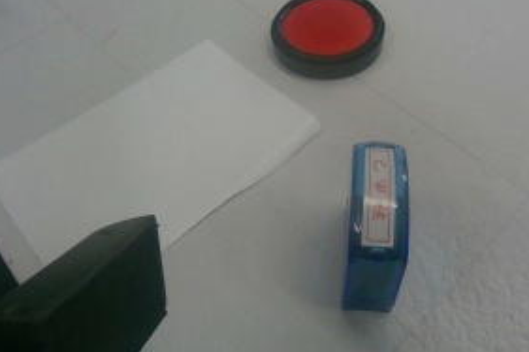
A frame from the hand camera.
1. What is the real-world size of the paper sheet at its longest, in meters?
0.150
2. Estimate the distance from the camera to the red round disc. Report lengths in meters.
0.248
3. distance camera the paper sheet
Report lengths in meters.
0.223
